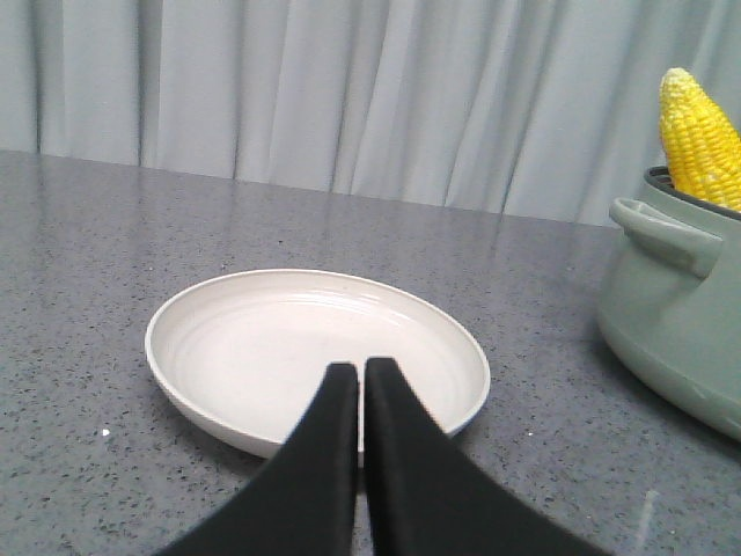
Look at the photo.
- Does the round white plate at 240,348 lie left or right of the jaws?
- left
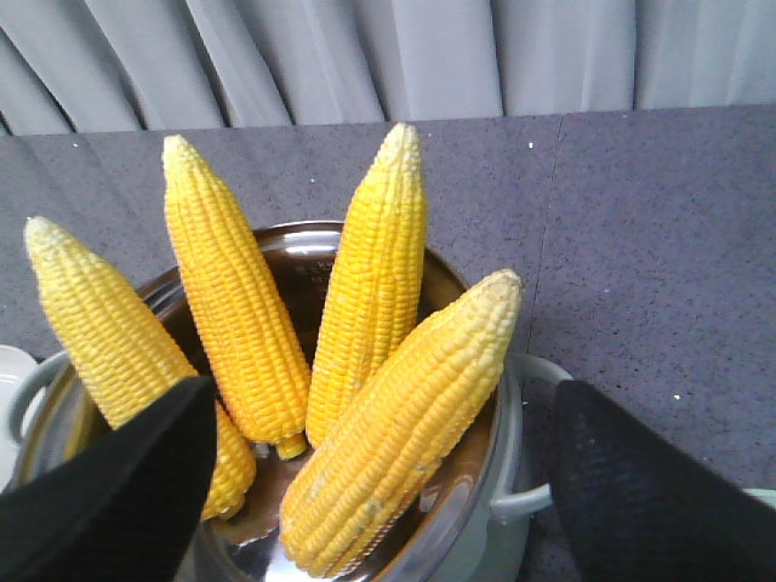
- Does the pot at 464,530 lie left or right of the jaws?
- right
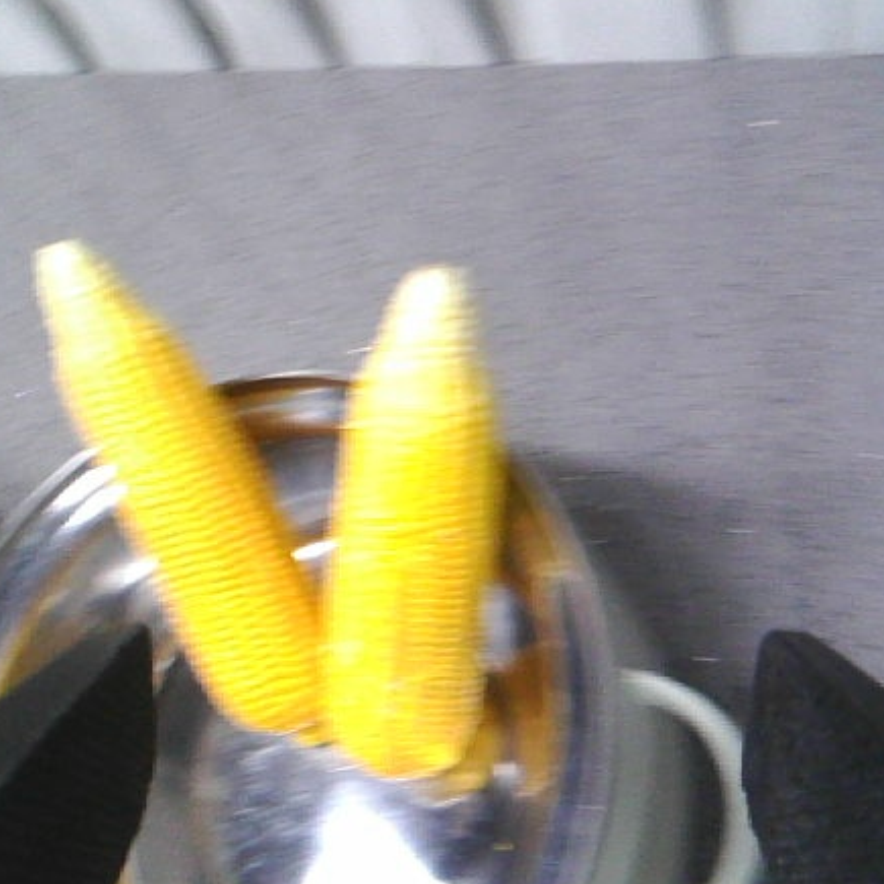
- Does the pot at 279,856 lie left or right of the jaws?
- left
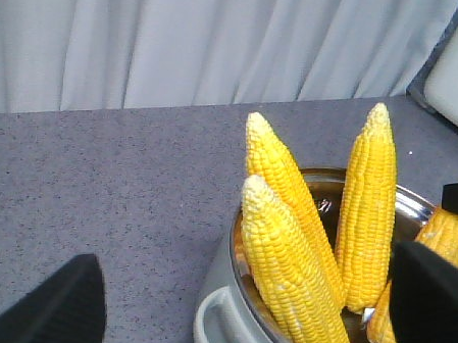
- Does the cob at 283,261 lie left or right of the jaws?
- right
